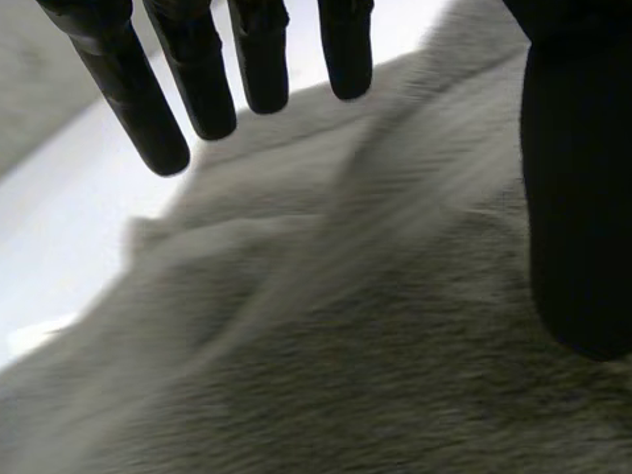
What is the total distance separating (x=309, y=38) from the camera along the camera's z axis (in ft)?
1.475

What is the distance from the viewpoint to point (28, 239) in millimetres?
415

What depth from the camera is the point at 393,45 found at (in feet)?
1.174

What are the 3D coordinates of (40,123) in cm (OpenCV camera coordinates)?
(-30.6, -12.6, 60.5)

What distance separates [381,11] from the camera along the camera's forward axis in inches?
16.46

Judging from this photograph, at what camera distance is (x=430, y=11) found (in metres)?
0.364

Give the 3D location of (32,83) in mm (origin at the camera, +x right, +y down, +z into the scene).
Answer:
(-310, -167, 598)

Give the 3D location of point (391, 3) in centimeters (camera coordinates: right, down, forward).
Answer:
(6.0, -18.6, 41.6)

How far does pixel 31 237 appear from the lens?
41.8 cm

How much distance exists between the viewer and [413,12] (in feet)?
1.243

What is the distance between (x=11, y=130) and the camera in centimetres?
58.4

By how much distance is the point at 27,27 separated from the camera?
0.592 meters
